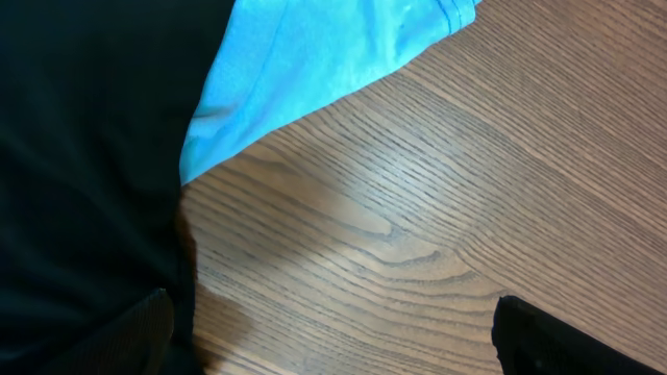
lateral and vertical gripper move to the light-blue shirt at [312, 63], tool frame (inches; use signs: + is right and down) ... (-0.5, -2.0)
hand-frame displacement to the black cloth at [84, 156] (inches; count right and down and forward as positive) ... (-5.1, -0.4, +3.7)
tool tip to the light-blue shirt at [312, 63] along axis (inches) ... 5.7
